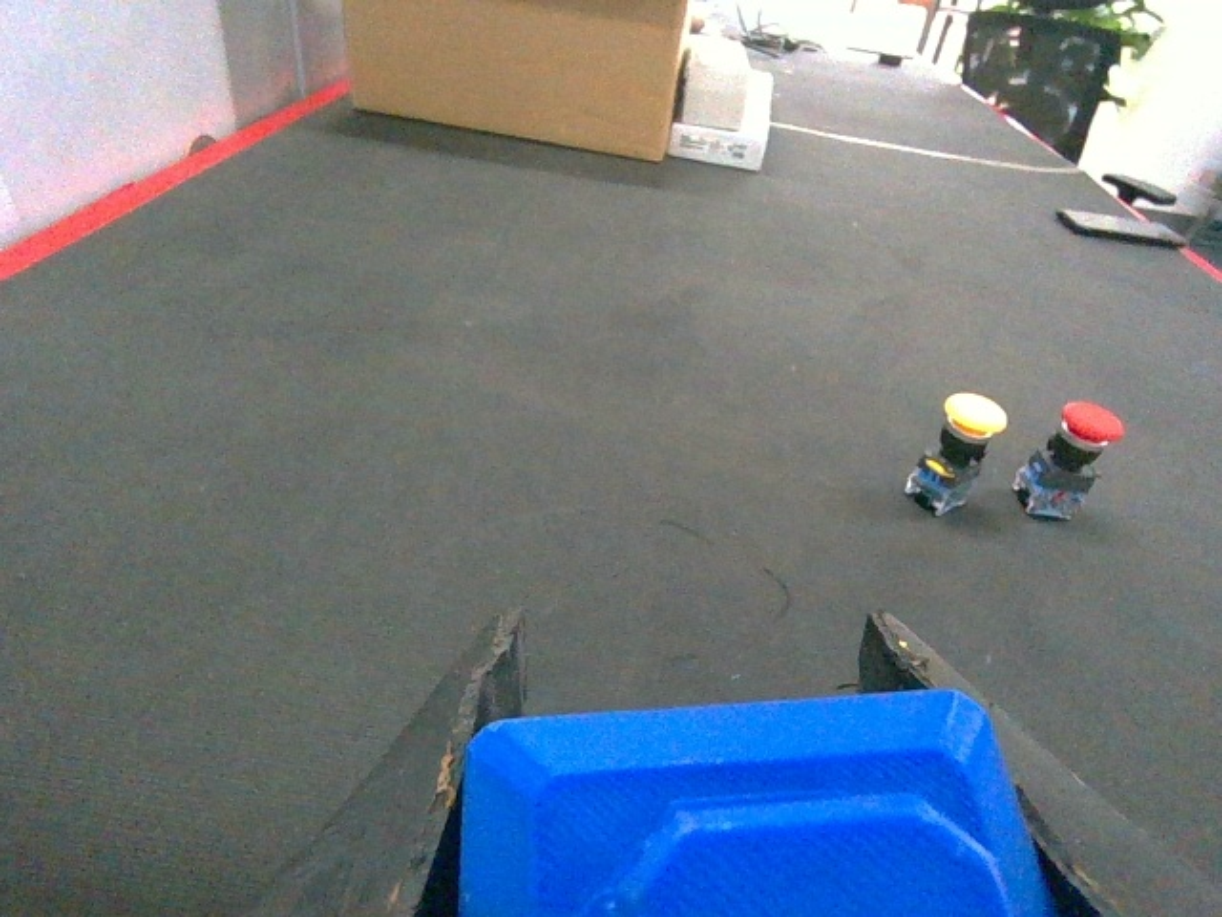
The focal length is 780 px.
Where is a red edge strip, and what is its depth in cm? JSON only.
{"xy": [134, 195], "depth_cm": 80.4}
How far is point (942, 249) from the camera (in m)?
0.989
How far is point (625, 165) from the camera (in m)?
1.083
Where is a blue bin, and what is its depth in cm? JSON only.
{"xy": [871, 803], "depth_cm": 6.4}
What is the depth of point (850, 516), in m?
0.520
